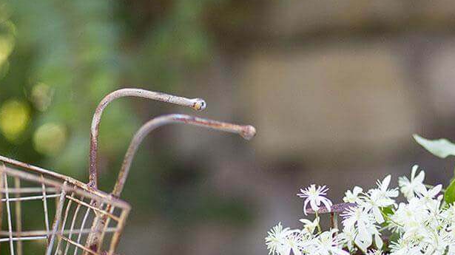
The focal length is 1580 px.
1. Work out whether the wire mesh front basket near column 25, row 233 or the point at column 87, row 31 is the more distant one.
The point at column 87, row 31.
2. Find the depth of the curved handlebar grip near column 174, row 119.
Around 1.18 m.
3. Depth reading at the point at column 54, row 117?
Around 1.77 m.
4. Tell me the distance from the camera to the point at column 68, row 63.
Around 1.76 m.
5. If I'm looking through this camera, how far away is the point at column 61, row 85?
Around 1.76 m.
